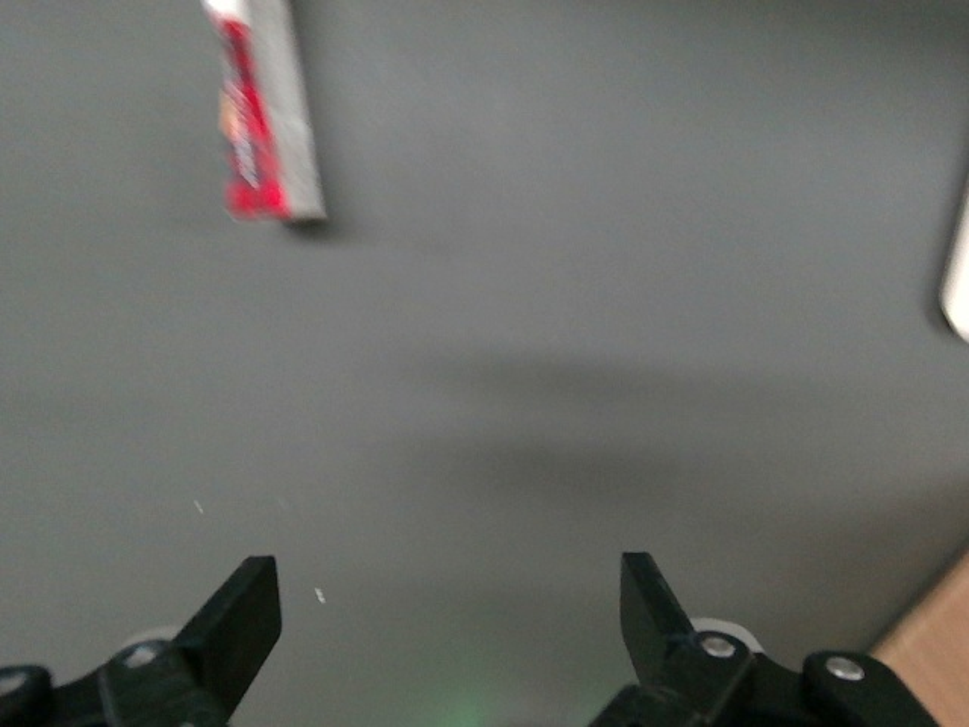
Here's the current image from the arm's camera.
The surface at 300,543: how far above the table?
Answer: 0.0 centimeters
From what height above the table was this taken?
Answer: 51.7 centimeters
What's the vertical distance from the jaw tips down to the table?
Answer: 37.4 centimeters
